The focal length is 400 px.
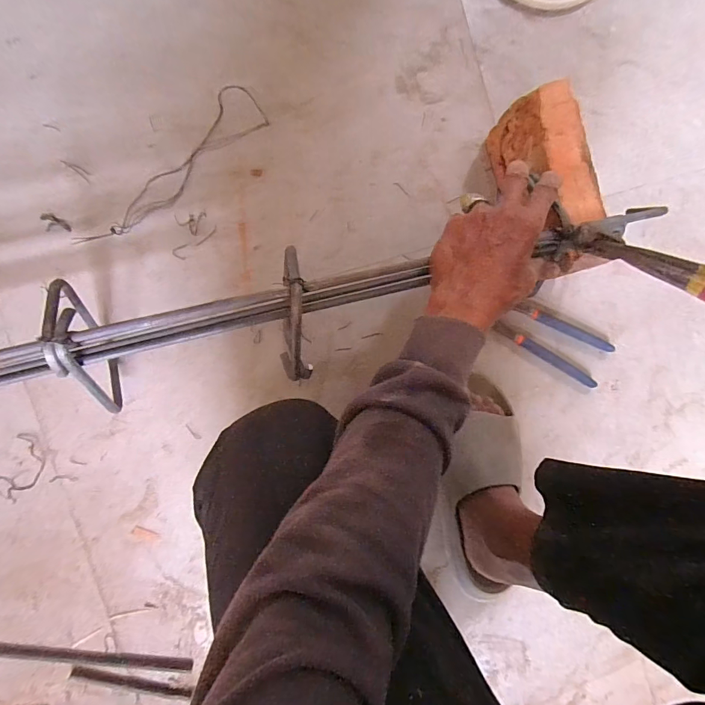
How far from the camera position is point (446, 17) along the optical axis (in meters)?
0.485

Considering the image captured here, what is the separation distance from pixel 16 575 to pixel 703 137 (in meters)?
0.996

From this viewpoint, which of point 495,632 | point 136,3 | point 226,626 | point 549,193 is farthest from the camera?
point 495,632

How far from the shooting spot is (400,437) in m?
0.262

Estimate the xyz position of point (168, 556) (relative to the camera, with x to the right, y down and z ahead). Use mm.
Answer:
(-210, 232, 459)

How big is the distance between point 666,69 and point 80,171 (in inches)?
29.19

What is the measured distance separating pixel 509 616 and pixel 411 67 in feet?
2.267

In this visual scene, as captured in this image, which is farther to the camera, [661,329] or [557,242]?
[661,329]

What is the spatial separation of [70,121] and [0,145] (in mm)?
75

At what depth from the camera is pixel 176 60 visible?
44.3 centimetres

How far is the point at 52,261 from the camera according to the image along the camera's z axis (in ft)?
1.431

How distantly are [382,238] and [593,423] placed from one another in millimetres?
368

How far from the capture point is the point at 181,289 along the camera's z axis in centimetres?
46.2

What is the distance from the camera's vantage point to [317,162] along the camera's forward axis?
0.468 metres

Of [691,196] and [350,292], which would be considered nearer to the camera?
[350,292]

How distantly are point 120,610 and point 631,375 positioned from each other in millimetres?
691

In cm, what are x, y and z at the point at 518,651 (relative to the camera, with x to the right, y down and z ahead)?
(21.2, 38.3, 51.5)

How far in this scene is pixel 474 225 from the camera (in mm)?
345

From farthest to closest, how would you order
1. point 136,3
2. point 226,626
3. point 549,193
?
point 136,3, point 549,193, point 226,626

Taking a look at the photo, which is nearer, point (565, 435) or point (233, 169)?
point (233, 169)

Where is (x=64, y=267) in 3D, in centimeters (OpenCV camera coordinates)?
(-31.4, -9.2, 43.8)

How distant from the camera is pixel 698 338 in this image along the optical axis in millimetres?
534

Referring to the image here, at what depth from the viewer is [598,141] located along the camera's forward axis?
53.4cm
